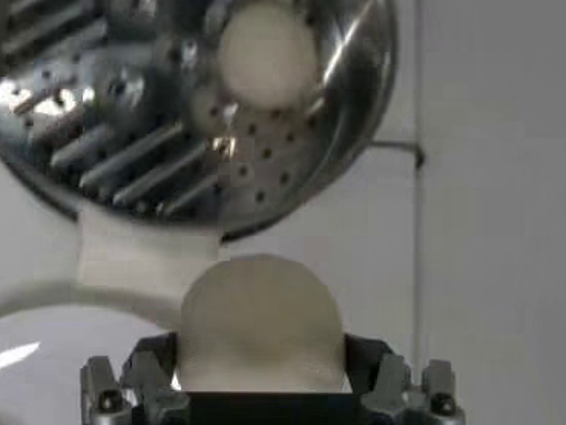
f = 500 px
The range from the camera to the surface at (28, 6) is 353 mm.
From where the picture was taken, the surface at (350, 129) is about 371 mm away.
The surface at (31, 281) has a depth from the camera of 445 mm.
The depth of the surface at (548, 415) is 578 mm.
